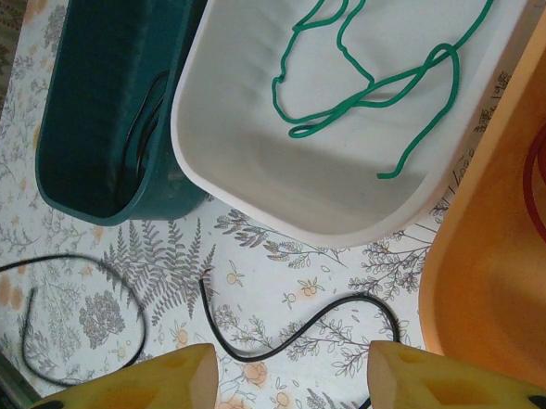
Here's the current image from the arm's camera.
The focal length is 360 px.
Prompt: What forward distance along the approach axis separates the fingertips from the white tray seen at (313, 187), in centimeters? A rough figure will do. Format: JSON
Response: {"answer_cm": 15}

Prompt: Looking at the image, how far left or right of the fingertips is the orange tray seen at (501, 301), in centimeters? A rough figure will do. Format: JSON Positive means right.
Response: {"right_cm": 10}

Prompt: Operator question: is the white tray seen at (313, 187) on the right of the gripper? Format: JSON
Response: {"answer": true}

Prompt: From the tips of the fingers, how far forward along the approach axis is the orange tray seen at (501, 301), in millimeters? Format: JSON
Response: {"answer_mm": 67}

